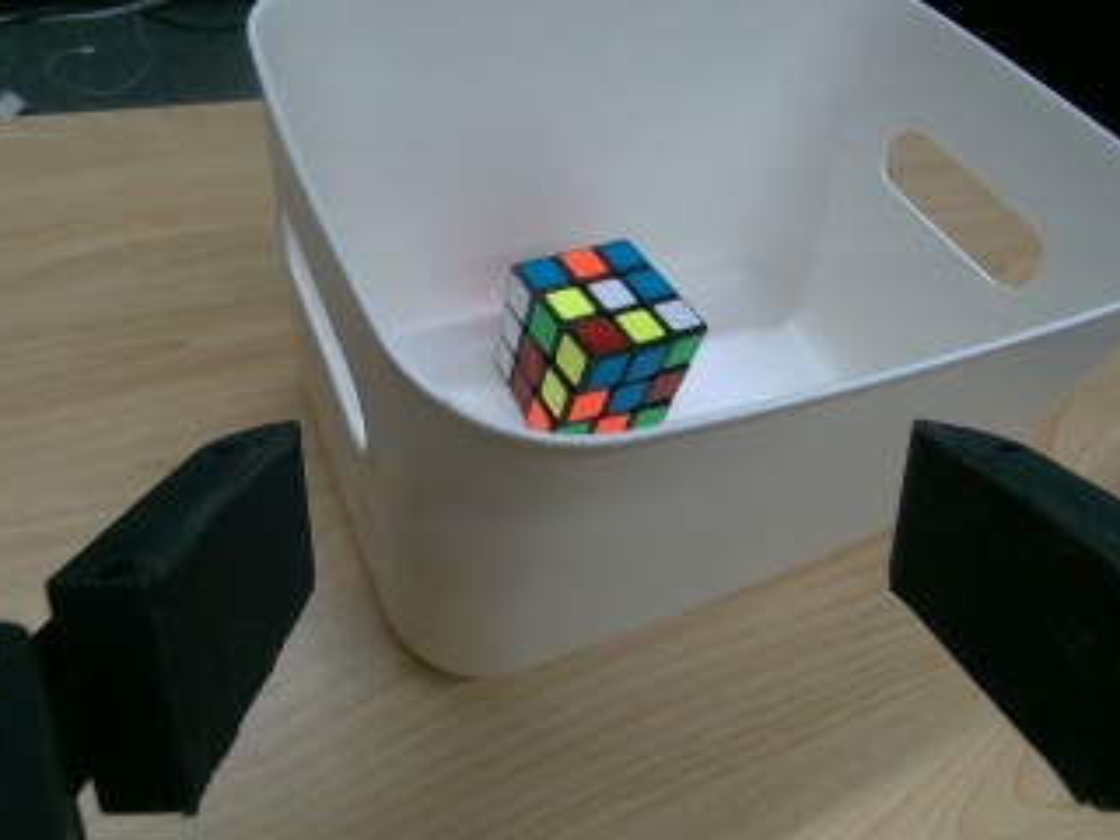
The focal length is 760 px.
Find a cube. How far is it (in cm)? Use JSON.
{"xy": [603, 334], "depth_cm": 27.2}
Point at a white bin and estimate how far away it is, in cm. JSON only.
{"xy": [498, 131], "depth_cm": 28.5}
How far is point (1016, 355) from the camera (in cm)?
18.3
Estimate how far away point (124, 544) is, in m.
0.069
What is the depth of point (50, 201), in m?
0.353
